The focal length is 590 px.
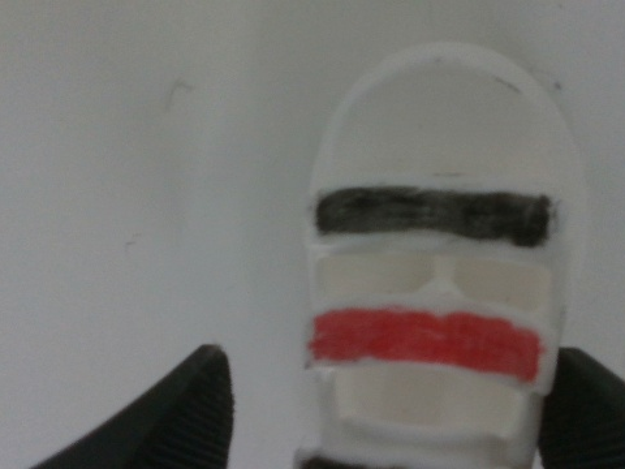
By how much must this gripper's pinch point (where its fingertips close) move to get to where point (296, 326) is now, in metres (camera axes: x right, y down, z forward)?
(-0.018, -0.009, 0.032)

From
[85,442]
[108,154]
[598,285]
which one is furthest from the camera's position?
[108,154]

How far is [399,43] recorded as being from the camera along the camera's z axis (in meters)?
0.126

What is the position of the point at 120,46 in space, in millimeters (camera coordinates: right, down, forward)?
(-47, -46, 147)

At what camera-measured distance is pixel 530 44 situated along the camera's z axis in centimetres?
12.0

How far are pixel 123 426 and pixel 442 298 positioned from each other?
5.2 centimetres

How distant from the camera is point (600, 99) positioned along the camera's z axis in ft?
0.388

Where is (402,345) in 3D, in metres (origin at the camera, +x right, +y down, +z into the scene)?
(0.015, 0.018, 0.096)

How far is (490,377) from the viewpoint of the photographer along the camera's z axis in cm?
9.4

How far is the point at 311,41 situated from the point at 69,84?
0.065 meters

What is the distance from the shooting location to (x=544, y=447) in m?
0.113

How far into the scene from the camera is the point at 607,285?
126 millimetres

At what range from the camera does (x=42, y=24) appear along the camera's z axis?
0.152 meters

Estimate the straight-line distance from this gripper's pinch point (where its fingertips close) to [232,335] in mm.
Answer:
52

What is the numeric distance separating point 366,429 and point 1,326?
0.419 ft

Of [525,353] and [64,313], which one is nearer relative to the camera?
[525,353]

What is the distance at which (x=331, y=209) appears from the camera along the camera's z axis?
11.0 centimetres

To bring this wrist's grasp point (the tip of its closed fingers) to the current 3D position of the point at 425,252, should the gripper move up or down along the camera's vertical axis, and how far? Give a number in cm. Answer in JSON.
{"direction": "up", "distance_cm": 3.0}

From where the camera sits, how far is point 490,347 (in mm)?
94

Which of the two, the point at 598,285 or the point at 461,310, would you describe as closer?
the point at 461,310

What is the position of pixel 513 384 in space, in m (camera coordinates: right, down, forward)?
(0.033, 0.024, 0.094)

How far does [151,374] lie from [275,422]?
0.123 ft

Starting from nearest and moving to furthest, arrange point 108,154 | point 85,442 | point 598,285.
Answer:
point 85,442, point 598,285, point 108,154

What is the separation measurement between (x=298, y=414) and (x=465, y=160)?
8.5cm

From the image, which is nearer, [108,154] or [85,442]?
[85,442]

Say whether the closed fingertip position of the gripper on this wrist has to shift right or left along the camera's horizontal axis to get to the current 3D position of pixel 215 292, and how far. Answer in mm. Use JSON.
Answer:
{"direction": "left", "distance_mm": 39}
